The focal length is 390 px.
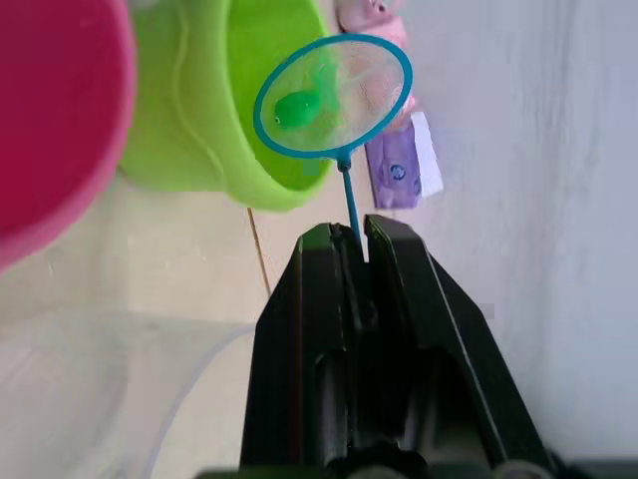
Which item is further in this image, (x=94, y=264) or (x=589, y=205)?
(x=589, y=205)

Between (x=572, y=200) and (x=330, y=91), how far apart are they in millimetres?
631

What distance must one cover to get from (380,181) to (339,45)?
1.482 feet

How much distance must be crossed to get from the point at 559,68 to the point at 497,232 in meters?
0.284

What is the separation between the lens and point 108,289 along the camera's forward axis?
201 mm

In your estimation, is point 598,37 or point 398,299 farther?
point 598,37

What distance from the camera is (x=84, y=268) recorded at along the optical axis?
18.9 centimetres

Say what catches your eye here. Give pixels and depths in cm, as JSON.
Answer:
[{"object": "green fish", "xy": [297, 109], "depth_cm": 17.5}]

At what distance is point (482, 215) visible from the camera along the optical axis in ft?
2.353

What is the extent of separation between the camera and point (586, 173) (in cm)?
61.5

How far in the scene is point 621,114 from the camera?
1.850 ft

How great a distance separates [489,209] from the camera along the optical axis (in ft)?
2.325

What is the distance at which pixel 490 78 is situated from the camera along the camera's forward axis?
2.046 feet

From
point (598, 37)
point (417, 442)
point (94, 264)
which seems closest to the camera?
point (417, 442)

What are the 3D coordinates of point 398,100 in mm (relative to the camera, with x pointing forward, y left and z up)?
(170, -35, 60)

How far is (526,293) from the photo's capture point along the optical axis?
0.753m

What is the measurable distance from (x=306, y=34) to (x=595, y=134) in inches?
22.64

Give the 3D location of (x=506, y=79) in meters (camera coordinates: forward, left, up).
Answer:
(0.619, -0.301, 0.252)
